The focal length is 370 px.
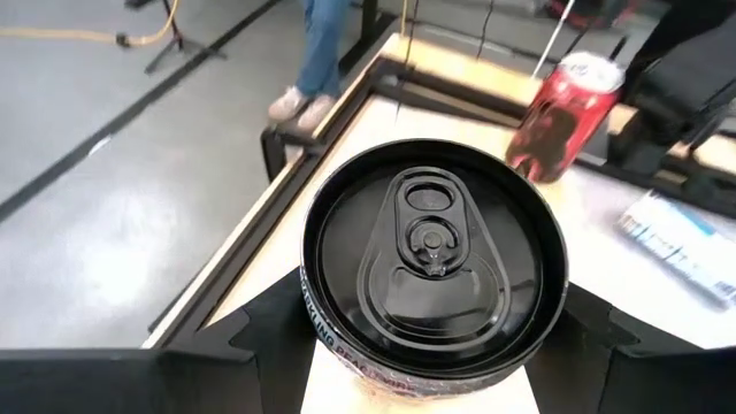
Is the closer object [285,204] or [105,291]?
[285,204]

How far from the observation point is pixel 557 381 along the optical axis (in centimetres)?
7.6

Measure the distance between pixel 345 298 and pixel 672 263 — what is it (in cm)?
46.1

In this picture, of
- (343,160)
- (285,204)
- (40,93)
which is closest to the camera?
(285,204)

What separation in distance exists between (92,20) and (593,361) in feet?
9.131

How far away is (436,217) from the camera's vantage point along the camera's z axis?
0.081 meters

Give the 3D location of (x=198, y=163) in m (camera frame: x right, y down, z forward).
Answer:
(-0.713, -0.197, 1.531)

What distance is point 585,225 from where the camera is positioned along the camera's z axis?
0.430m

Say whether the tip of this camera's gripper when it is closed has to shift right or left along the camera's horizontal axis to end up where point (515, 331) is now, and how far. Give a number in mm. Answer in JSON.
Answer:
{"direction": "right", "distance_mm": 19}

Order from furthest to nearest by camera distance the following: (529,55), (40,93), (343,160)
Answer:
1. (529,55)
2. (40,93)
3. (343,160)

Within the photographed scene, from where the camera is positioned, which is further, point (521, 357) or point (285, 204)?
point (285, 204)

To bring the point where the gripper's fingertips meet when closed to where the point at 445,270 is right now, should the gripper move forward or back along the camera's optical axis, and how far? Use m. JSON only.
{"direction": "back", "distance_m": 0.034}

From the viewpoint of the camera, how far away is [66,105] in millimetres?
1664

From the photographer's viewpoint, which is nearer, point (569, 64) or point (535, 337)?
point (535, 337)

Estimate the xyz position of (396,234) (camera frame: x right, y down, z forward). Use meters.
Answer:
(0.005, 0.005, 0.080)

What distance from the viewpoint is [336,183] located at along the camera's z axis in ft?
0.278

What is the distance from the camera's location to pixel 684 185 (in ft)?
1.523

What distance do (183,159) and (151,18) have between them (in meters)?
1.167

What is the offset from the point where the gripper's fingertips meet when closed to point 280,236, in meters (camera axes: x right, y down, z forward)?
(-0.106, 0.007, 0.283)

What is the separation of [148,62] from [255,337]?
2.280 metres

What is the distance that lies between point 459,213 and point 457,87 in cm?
50.5

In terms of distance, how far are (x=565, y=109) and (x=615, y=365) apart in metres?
0.316

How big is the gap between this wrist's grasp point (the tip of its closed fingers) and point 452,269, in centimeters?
3.5

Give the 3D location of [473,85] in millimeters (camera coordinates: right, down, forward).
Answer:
(153, -189, 556)

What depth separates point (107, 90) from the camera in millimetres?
1742

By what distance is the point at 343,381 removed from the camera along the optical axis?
0.297 meters

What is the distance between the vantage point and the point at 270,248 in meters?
0.382
